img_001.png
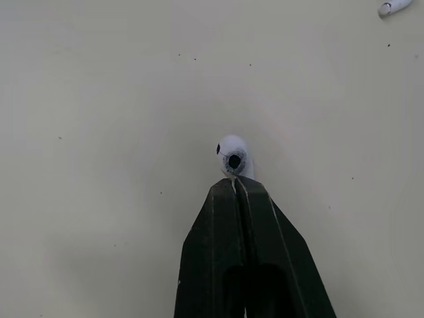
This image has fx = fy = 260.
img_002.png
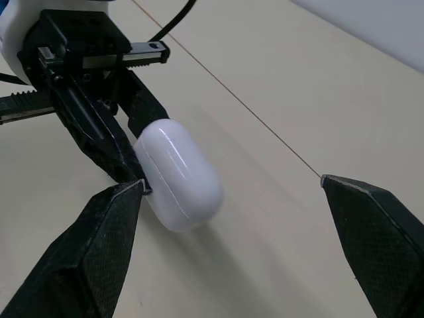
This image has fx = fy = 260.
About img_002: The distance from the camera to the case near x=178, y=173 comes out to 11.6 cm.
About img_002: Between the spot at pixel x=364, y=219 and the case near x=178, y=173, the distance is 7.3 cm.
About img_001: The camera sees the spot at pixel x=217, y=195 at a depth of 7.5 cm.
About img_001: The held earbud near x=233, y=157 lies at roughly 10.3 cm from the camera.
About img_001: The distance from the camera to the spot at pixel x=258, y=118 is 11.0 cm.
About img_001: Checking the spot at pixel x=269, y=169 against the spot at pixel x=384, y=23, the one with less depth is the spot at pixel x=269, y=169.
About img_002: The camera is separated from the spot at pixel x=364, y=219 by 7.5 cm.
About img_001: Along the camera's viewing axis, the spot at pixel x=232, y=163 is 10.4 cm out.
